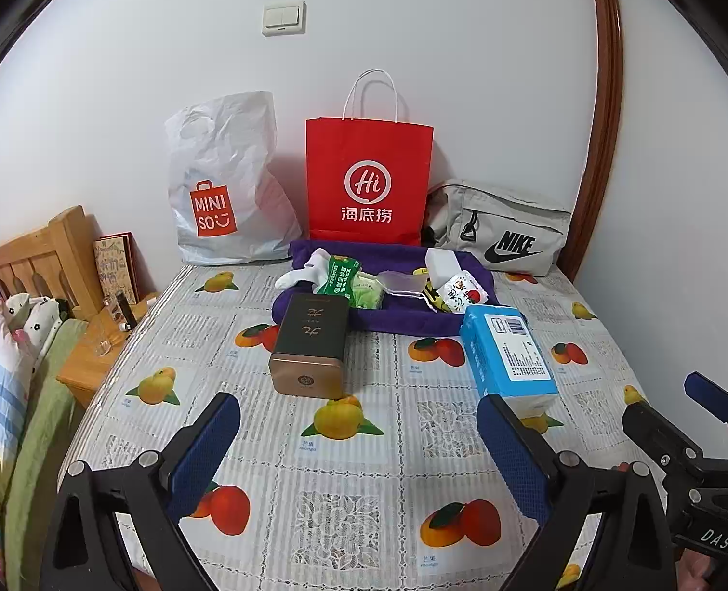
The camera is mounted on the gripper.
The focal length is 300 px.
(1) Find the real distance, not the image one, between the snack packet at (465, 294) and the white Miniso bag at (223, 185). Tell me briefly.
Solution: 0.428 meters
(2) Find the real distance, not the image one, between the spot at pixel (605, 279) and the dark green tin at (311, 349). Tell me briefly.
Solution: 0.774 meters
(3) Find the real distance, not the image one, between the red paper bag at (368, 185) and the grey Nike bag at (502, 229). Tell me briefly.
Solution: 0.285 meters
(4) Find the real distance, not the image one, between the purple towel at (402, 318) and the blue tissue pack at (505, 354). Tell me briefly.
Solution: 0.151 meters
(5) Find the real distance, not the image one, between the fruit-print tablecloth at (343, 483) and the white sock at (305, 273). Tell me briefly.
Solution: 0.298 meters
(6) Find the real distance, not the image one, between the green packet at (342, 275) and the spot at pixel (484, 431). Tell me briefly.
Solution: 0.377 meters
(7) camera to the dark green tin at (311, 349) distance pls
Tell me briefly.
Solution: Looks like 0.308 meters.
